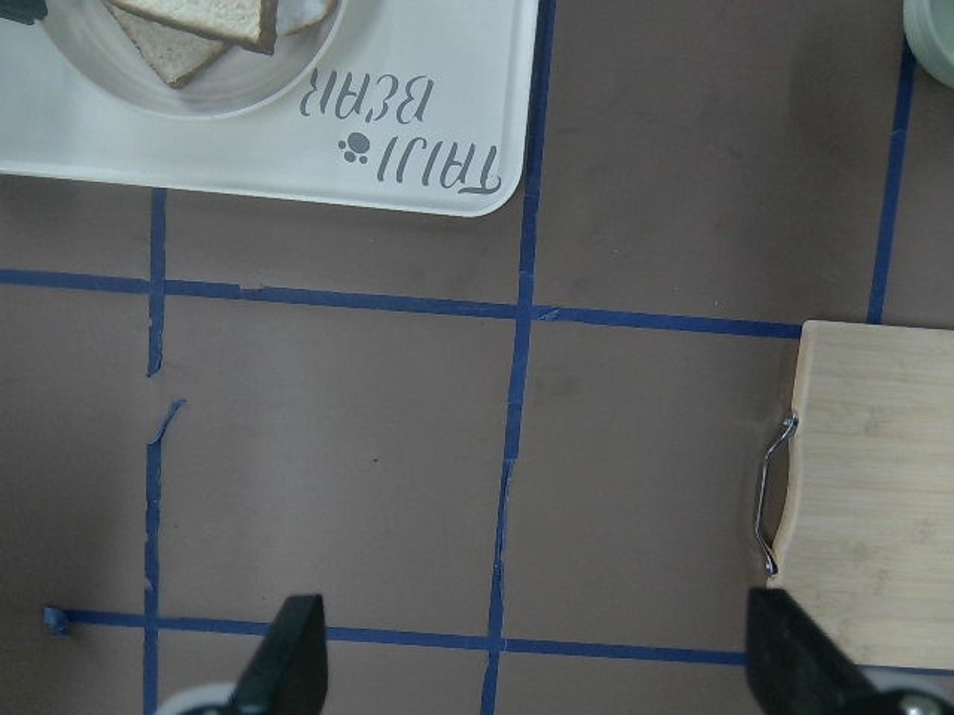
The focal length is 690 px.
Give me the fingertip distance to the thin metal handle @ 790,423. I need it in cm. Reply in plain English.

About 36.5 cm from the thin metal handle @ 790,423.

